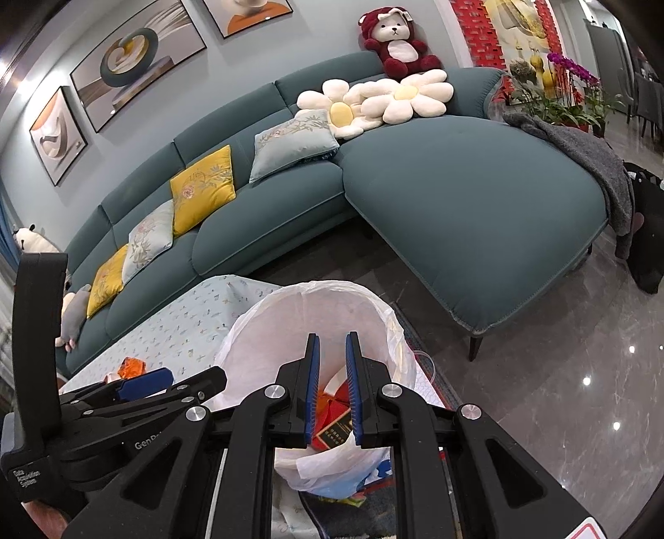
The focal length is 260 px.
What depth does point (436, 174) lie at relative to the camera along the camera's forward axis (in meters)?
0.568

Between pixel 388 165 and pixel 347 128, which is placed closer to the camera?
pixel 388 165

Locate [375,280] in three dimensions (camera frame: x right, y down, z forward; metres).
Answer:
(0.163, 0.004, 0.993)

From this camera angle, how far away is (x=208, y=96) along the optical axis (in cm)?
117.1

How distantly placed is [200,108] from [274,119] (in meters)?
0.527

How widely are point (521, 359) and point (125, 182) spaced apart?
2166mm

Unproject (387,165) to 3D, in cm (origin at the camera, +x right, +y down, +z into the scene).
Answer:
(16.4, -34.5, 71.6)

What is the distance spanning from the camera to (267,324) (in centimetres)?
37.6

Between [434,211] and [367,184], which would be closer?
[434,211]

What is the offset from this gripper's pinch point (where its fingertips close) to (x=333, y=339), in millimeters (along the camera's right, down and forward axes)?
(-1, 65, 295)

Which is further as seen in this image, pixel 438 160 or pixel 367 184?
pixel 367 184

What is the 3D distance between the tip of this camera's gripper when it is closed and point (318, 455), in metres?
0.136

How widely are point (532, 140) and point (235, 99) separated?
1540 mm

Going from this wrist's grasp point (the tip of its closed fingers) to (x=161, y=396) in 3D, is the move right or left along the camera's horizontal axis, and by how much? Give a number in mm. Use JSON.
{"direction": "left", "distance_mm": 88}

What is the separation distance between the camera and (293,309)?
382 mm

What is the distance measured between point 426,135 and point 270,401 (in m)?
0.956

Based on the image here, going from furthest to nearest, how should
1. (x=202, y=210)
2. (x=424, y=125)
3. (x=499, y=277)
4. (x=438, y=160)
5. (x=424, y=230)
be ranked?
(x=202, y=210)
(x=424, y=125)
(x=438, y=160)
(x=424, y=230)
(x=499, y=277)

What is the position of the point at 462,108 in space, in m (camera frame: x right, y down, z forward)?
(0.613, -0.816, 0.915)

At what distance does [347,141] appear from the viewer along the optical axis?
1.140 meters

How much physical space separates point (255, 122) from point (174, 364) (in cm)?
138.7

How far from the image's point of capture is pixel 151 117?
1104mm

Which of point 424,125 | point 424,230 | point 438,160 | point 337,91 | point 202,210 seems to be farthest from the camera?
point 337,91

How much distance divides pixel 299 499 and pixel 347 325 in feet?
0.899

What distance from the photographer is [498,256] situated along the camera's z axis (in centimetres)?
37.6

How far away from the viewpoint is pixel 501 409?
49.2 centimetres

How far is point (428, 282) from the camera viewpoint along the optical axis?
48.7 centimetres

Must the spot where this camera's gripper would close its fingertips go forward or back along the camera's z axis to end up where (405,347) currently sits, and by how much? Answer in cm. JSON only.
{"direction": "forward", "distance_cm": 11.7}
